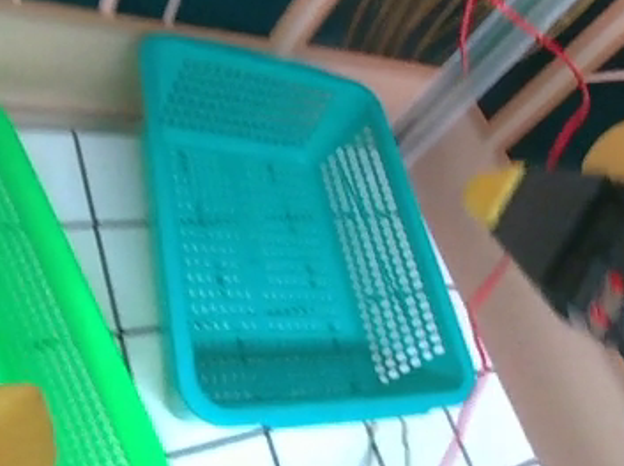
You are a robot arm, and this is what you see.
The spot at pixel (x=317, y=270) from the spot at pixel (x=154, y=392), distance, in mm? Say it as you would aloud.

two hundred ten millimetres

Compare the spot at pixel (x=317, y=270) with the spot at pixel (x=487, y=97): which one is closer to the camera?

the spot at pixel (x=317, y=270)

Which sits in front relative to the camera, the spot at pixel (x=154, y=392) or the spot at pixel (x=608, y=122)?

the spot at pixel (x=154, y=392)

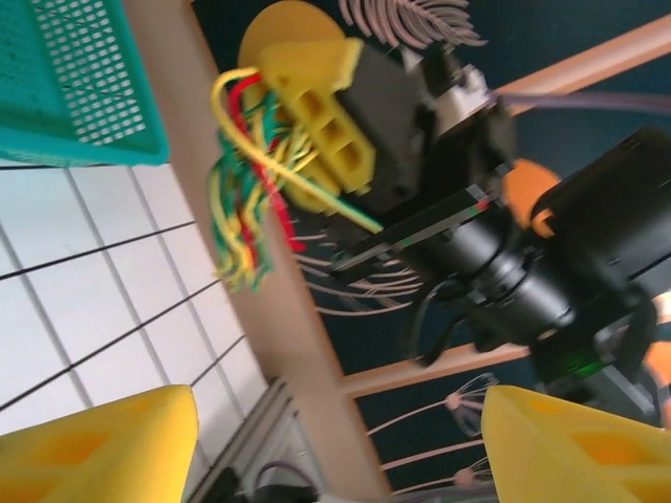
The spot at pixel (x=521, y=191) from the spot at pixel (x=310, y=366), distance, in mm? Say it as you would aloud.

four hundred forty-seven millimetres

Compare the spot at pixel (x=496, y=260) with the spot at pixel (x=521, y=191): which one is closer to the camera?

the spot at pixel (x=496, y=260)

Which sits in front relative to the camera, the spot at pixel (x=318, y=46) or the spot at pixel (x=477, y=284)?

the spot at pixel (x=318, y=46)

